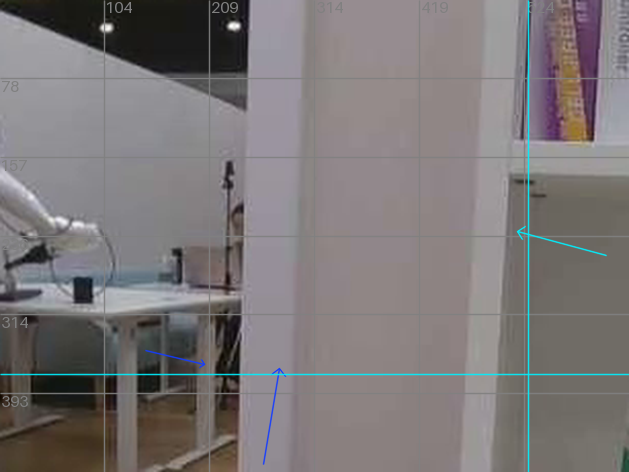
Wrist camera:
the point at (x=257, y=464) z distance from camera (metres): 0.8
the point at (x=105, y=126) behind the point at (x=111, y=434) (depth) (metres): 1.5
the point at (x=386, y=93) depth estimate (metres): 0.7
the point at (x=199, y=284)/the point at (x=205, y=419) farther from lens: point at (x=199, y=284)
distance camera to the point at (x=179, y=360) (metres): 5.3
